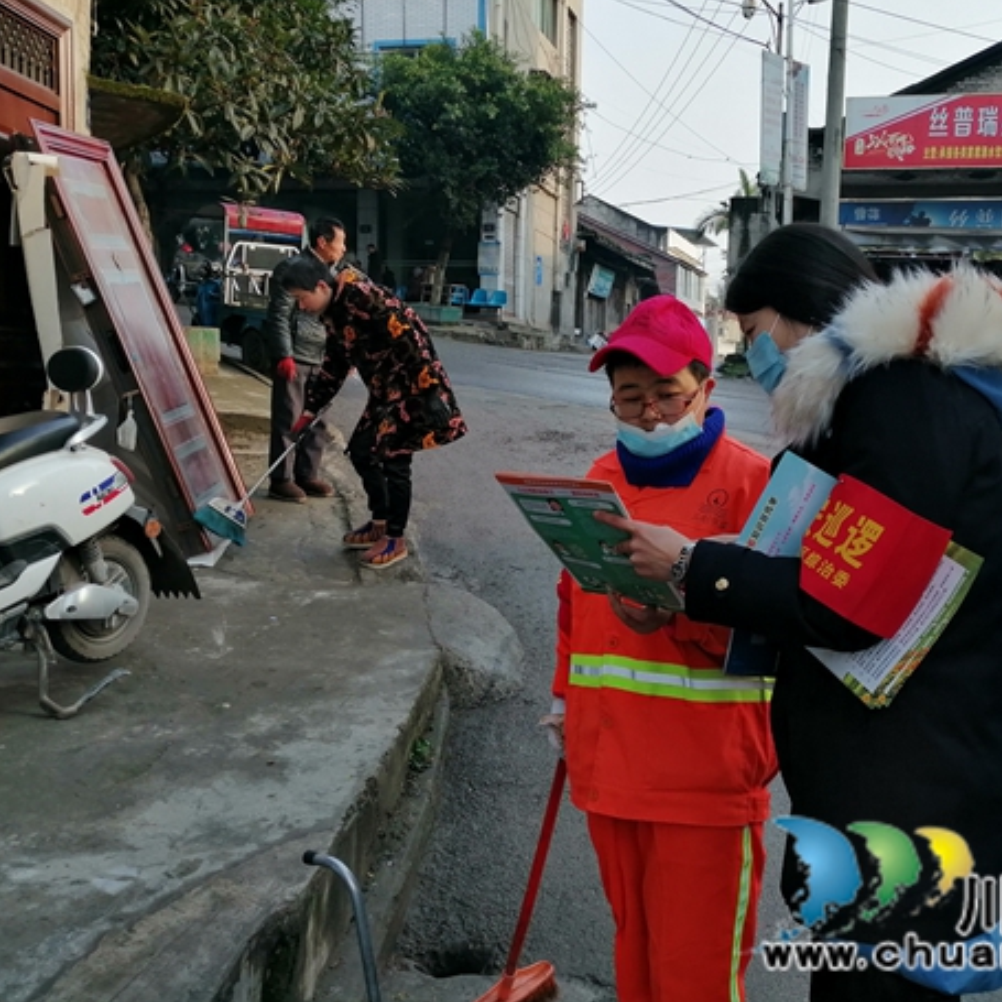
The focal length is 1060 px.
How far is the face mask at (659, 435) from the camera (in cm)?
173.0
